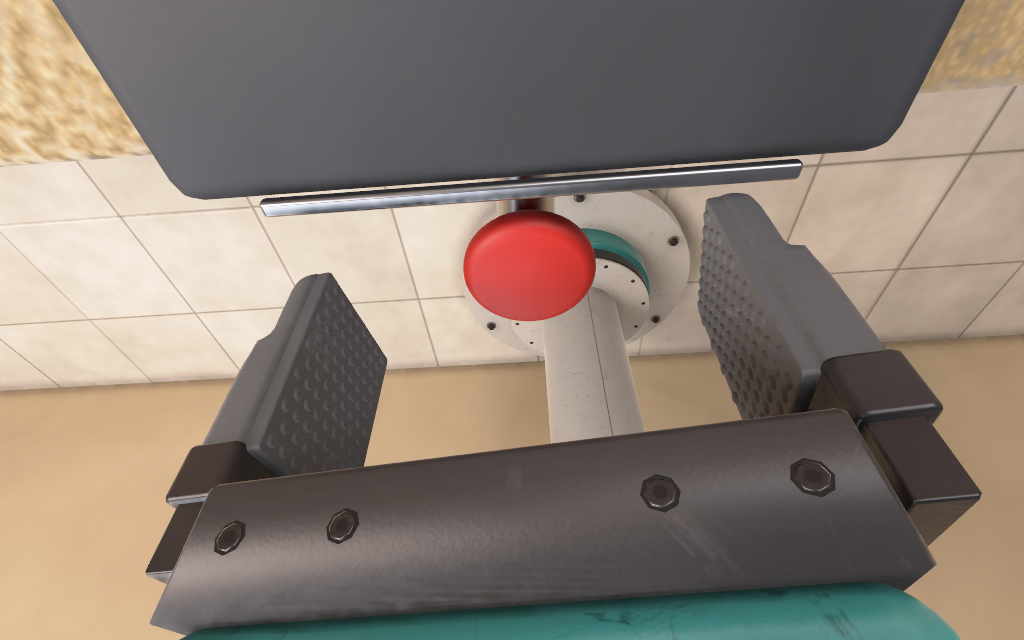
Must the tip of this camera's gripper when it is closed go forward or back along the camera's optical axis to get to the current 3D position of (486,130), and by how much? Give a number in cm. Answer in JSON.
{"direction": "back", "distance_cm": 3.5}

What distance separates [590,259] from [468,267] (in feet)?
0.105

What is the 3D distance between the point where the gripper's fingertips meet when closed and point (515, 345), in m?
1.167

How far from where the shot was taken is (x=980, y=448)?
1.125m

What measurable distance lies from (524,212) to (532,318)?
33 millimetres

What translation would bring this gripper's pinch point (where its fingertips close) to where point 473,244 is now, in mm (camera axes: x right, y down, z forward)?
(-13, -11, -10)

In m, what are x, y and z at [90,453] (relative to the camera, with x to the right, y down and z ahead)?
(-1.163, 0.368, 1.309)

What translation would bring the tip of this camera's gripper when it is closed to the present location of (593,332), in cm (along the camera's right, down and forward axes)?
(15.6, 3.2, 79.1)

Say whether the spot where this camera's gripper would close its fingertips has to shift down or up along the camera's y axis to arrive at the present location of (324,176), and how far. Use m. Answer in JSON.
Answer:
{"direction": "up", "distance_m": 0.023}

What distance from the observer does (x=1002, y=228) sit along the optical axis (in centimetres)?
108.9

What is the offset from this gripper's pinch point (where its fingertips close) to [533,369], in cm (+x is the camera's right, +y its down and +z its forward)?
(6.0, 15.4, 126.4)

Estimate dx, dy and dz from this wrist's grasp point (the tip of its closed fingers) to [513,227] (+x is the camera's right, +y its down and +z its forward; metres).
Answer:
(-0.002, -0.015, -0.015)

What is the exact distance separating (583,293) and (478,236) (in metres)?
0.033

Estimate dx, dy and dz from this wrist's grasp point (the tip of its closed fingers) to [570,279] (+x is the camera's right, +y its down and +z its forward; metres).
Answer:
(0.013, -0.003, -0.004)

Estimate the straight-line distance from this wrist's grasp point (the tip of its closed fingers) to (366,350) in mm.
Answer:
48

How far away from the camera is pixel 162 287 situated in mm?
1198

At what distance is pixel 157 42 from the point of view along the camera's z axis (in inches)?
3.31

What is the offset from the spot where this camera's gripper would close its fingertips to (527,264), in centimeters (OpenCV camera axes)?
(0.1, -0.6, -0.8)

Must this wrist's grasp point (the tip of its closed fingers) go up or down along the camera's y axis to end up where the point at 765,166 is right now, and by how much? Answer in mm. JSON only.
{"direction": "up", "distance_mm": 25}

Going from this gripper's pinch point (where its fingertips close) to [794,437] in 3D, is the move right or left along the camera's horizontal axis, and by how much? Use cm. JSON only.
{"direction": "right", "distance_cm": 3.3}
